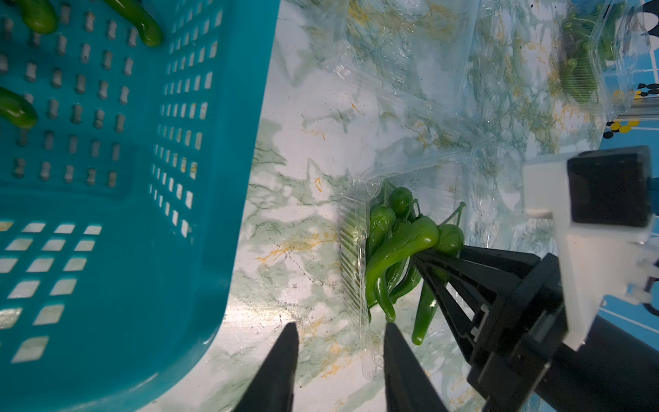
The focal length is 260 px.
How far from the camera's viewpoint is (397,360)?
77mm

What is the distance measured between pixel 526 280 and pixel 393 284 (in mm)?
123

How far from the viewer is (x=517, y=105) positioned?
37.3 cm

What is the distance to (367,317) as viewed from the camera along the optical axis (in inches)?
11.22

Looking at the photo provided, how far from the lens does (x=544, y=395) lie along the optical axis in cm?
14.9

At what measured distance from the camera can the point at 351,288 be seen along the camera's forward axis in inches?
10.60

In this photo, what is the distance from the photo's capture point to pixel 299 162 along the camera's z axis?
0.217 m

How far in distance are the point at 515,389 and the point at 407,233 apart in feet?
0.362

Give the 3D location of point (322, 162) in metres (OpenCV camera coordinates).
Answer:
(-0.006, -0.036, 0.227)

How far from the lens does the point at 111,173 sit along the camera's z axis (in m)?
0.157

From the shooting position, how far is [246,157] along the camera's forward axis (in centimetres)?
9.3

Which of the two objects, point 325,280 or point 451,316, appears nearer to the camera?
point 451,316

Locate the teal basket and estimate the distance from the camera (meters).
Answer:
(191, 212), 0.098 meters

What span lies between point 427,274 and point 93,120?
9.63 inches

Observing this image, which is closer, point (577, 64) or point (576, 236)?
point (576, 236)

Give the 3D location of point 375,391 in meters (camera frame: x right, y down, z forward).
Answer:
(0.056, 0.206, 0.324)

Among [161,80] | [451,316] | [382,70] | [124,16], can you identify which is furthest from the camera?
[382,70]

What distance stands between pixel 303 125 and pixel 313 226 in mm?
83
